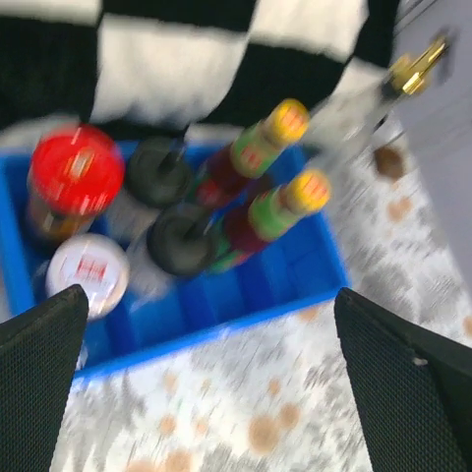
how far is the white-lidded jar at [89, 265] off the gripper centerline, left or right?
Roughly 9.9 centimetres to the left for the white-lidded jar at [89, 265].
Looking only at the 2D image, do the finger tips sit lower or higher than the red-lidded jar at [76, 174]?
In the 2D image, the finger tips appear lower than the red-lidded jar at [76, 174].
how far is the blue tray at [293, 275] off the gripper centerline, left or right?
Roughly 10.0 centimetres to the right for the blue tray at [293, 275].
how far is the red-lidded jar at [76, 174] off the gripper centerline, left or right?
Roughly 10.1 centimetres to the left for the red-lidded jar at [76, 174].
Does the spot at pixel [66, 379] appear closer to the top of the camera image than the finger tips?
No.
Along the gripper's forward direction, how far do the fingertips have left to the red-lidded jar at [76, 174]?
15.1 centimetres in the pointing direction.
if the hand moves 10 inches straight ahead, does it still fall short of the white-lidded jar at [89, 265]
no
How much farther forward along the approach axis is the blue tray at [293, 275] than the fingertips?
Around 23.8 centimetres forward.
